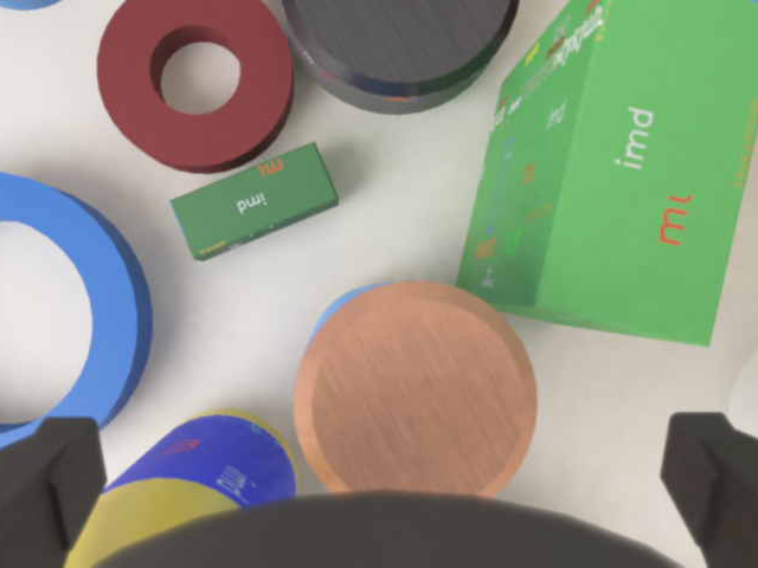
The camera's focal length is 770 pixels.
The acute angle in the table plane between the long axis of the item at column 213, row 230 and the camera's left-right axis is 23°.
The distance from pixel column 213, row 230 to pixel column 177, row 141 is 3.5 centimeters.
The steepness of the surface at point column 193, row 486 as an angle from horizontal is 90°.
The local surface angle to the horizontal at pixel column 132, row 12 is 0°.
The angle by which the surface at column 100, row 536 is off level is 67°.
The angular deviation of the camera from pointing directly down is 4°.
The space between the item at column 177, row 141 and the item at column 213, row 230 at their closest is 0.6 centimeters.
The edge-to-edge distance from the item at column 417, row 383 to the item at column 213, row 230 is 3.2 centimeters.
